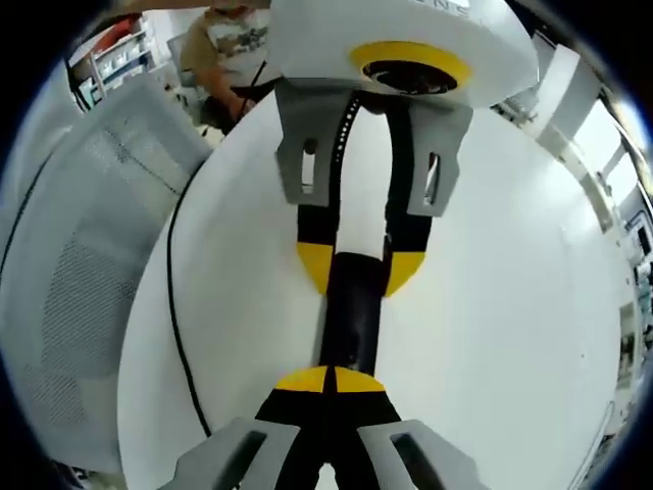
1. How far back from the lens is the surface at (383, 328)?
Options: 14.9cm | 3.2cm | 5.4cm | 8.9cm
14.9cm
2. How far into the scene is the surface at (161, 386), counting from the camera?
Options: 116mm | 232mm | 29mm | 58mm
116mm
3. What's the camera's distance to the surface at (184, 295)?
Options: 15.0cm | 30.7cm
15.0cm
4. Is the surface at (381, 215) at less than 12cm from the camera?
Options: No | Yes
No
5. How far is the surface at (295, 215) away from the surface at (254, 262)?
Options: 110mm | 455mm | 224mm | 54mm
54mm
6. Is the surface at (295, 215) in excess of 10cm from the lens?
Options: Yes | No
Yes
